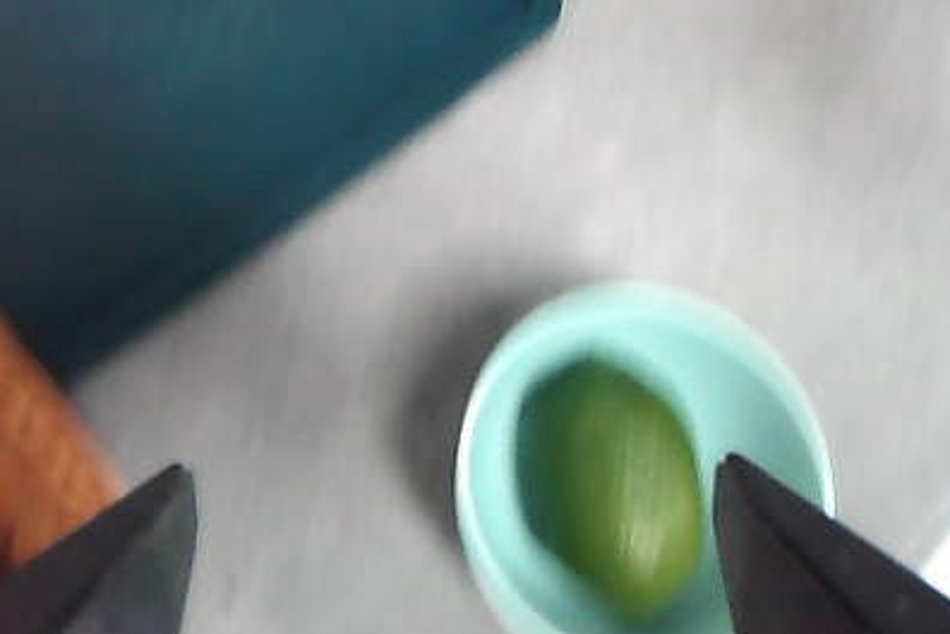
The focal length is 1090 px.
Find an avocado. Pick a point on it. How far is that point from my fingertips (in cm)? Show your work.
Where the fingertips would meet: pixel (468, 491), depth ≈ 12.3 cm
Avocado: pixel (610, 481), depth ≈ 34.9 cm
Forward = object depth − fingertip depth = 34.9 − 12.3 = 22.6 cm
Right of the fingertips ≈ 4.7 cm
Down from the fingertips ≈ 5.1 cm
Distance = √(forward² + right² + down²) = √(22.6² + 4.7² + 5.1²) = 23.6 cm
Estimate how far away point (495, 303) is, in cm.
40.5
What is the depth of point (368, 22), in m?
0.432
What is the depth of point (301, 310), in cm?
38.7
